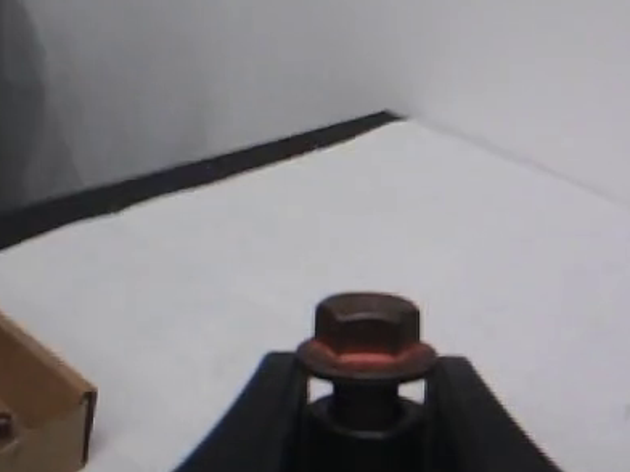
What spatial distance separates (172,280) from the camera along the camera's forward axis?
1.613 feet

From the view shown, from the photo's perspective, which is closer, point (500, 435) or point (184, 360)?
point (500, 435)

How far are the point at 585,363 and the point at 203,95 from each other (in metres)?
0.66

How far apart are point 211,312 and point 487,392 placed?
0.38m

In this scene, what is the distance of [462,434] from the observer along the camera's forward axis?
0.09 metres

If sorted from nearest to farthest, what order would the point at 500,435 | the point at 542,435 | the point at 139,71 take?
the point at 500,435
the point at 542,435
the point at 139,71

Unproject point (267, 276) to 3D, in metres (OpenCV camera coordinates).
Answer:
(-0.030, 0.026, 0.511)

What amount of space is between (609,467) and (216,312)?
0.753 feet

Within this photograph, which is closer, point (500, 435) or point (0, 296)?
point (500, 435)

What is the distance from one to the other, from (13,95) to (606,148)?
950mm

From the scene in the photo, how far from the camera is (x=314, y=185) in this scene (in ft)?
2.10

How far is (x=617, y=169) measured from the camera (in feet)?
2.28

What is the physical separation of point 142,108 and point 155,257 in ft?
2.05

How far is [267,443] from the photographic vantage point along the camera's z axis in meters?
0.09

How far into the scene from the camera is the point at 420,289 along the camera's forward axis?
0.53 m

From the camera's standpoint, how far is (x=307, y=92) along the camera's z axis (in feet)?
2.94

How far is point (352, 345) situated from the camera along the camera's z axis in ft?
0.36

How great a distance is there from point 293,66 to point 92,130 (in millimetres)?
418

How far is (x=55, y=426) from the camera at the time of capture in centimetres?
32.5

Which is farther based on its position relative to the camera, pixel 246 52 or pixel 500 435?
pixel 246 52

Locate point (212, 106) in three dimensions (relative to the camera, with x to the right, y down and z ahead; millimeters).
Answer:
(-128, -164, 1003)

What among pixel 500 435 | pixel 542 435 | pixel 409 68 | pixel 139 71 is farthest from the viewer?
pixel 139 71

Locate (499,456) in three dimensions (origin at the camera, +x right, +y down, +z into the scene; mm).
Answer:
(20, 24, 87)
